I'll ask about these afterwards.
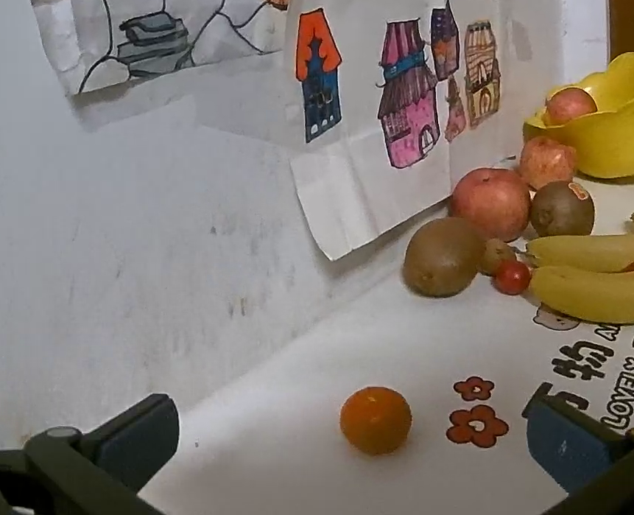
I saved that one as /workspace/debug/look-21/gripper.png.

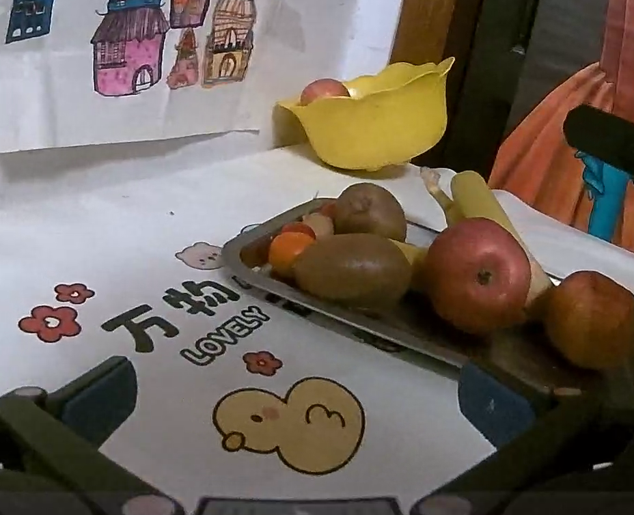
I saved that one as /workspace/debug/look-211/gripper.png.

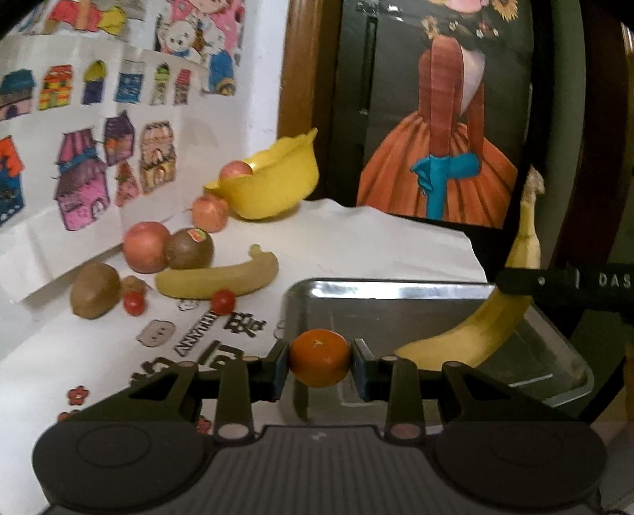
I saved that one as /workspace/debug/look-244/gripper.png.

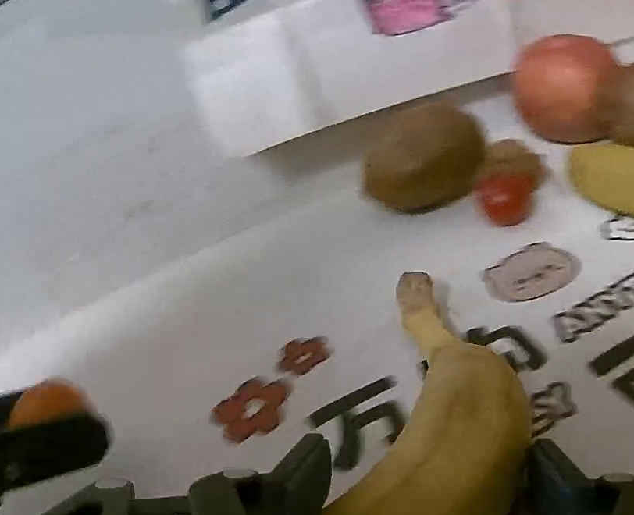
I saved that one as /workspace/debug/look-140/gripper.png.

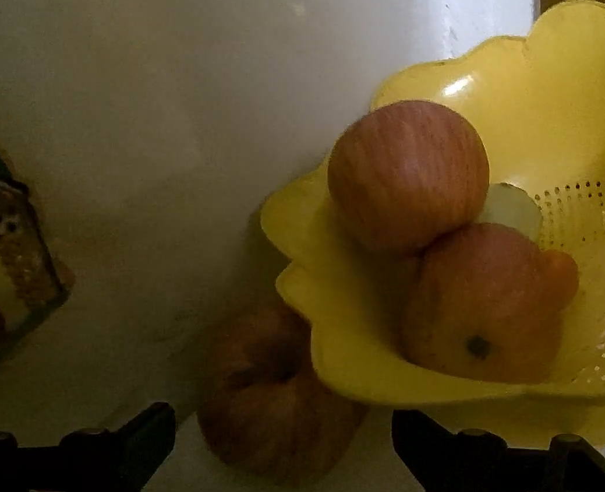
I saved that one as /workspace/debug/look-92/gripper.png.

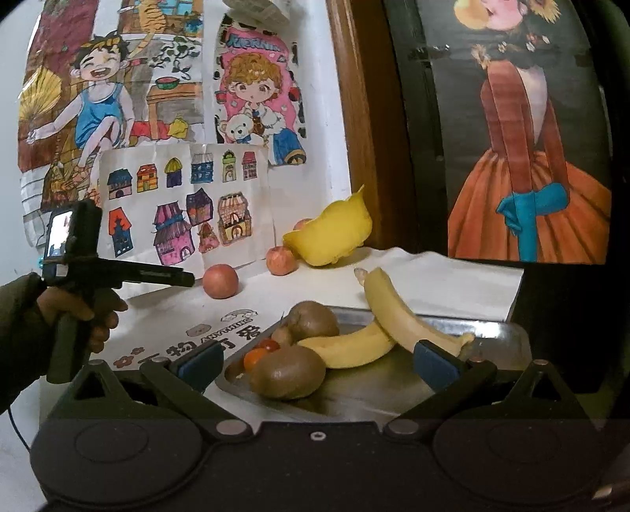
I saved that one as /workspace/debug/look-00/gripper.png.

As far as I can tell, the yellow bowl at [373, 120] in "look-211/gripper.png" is 52.8 centimeters from the camera.
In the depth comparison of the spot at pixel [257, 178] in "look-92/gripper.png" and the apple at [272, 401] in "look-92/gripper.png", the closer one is the apple at [272, 401] in "look-92/gripper.png".
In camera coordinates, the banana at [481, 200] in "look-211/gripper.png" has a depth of 36.4 centimeters.
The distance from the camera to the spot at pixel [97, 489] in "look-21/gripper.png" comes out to 7.5 centimeters.
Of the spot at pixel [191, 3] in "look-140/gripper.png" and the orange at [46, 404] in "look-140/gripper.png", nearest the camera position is the orange at [46, 404] in "look-140/gripper.png".
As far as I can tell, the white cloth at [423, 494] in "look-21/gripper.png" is 22.3 centimeters from the camera.
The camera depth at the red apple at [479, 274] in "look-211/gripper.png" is 28.7 centimeters.
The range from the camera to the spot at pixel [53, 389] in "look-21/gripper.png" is 22.9 centimeters.
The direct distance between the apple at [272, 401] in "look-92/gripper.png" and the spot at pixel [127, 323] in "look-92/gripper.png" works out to 5.9 centimeters.
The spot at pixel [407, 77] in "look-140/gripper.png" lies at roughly 31.5 centimeters from the camera.
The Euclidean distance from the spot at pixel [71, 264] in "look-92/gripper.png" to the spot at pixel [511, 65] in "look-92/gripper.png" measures 21.3 centimeters.
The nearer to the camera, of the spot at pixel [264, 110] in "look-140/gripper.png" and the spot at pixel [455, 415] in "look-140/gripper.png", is the spot at pixel [455, 415] in "look-140/gripper.png".
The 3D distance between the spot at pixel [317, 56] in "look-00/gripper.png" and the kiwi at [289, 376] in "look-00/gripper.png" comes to 81.4 centimeters.
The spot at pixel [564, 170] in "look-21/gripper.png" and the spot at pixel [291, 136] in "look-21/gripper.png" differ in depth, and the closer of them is the spot at pixel [291, 136] in "look-21/gripper.png".
